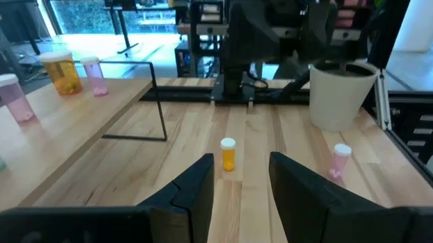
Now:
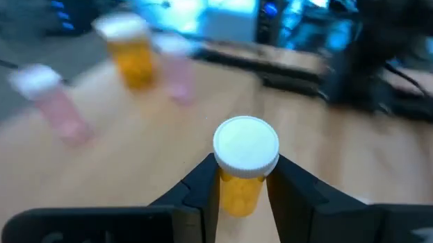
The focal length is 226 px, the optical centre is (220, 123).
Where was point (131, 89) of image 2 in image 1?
[64, 95]
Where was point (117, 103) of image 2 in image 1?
[55, 104]
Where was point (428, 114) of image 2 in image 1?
[278, 98]
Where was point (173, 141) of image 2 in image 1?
[96, 112]
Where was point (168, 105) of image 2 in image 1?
[92, 99]
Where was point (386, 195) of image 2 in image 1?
[253, 143]
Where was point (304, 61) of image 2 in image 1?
[201, 82]
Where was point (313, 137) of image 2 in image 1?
[209, 123]
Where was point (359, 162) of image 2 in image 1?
[238, 130]
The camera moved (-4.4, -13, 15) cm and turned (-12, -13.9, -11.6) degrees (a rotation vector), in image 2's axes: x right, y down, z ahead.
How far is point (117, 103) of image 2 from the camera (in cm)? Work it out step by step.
Match in image 1: (55, 104)
Lens distortion: small
Corrected for the turn = (55, 104) rotated by (12, 13.9, 11.6) degrees = (132, 35)
Disparity in y = 35 - 103 = -68 px
Pixels from centre = 35 - 123 = -88 px
Depth = (focal length × move down - pixels from centre × move ahead) / disparity = (226 × (-13) - (-88) × 15) / (-68) = (-2938 - (-1320)) / (-68) = -1618 / (-68) = 23.8 cm
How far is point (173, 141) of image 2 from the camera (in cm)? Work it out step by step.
Match in image 1: (96, 112)
Lens distortion: small
Corrected for the turn = (96, 112) rotated by (12, 13.9, 11.6) degrees = (165, 48)
Disparity in y = 48 - 141 = -93 px
Pixels from centre = 48 - 123 = -75 px
Depth = (focal length × move down - pixels from centre × move ahead) / disparity = (226 × (-13) - (-75) × 15) / (-93) = (-2938 - (-1125)) / (-93) = -1813 / (-93) = 19.5 cm
